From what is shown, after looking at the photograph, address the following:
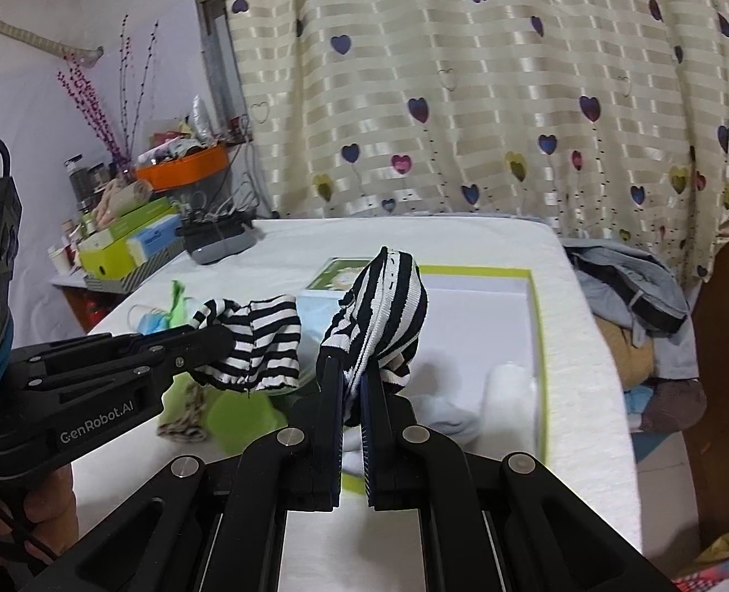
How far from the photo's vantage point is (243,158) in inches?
37.07

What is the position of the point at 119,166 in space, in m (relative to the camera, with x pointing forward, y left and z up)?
(0.902, 0.854, 0.450)

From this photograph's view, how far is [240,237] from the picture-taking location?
0.64 meters

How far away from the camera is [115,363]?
4.31 inches

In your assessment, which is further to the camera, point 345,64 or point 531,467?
point 345,64

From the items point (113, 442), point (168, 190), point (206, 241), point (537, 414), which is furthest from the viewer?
point (168, 190)

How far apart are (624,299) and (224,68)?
4.118 ft

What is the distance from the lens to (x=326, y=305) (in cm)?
32.5

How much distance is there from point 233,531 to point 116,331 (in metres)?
0.56

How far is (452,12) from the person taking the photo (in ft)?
1.72

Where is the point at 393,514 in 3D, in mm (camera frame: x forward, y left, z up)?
(204, -22, -155)

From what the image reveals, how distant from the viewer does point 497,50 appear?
55.1cm

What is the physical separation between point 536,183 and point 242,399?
30.04 inches

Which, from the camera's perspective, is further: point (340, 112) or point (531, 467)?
point (340, 112)

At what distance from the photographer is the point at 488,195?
0.73 m

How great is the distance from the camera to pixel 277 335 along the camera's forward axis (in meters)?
0.18

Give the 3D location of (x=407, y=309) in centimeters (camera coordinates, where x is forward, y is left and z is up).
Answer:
(12.2, -1.5, -0.5)

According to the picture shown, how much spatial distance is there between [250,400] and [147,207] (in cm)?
72.3

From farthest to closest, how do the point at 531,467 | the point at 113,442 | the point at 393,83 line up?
the point at 393,83 → the point at 113,442 → the point at 531,467

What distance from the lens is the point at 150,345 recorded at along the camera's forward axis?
5.32 inches

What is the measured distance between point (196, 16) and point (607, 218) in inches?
52.71

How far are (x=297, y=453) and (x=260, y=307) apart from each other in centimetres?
12.4
